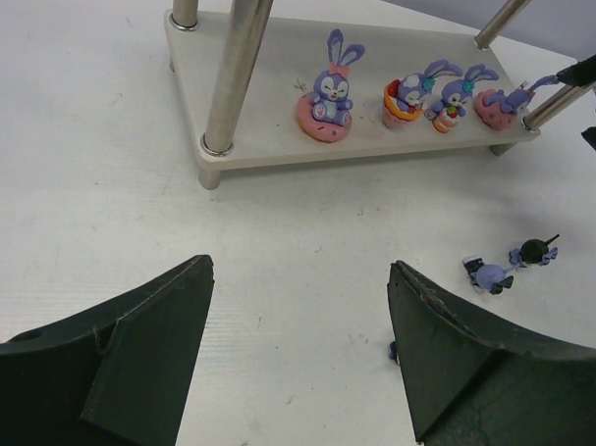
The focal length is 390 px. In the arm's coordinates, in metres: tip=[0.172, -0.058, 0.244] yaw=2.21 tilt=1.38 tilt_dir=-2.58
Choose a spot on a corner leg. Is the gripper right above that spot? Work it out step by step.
Corner leg: pixel (208, 178)
Going straight down, the gripper lands at: (216, 354)
Gap right in the picture ≈ -0.032 m
Gap up in the picture ≈ 0.165 m
Picture right, in the arm's axes = (cos(yaw), sin(yaw)) = (cos(2.21), sin(2.21)) = (-0.597, 0.803)
Picture up, in the arm's axes = (-sin(yaw), cos(yaw)) = (-0.803, -0.597)
Move = gap right * picture right + gap up * picture up = -0.032 * (-0.597, 0.803) + 0.165 * (-0.803, -0.597) = (-0.113, -0.124) m
Target = tip + move = (0.172, -0.058) + (-0.113, -0.124) = (0.059, -0.182) m
Distance to move = sqrt((-0.113)^2 + (-0.124)^2) = 0.168 m
Lined up (within 0.02 m)? 0.168 >= 0.02, so no
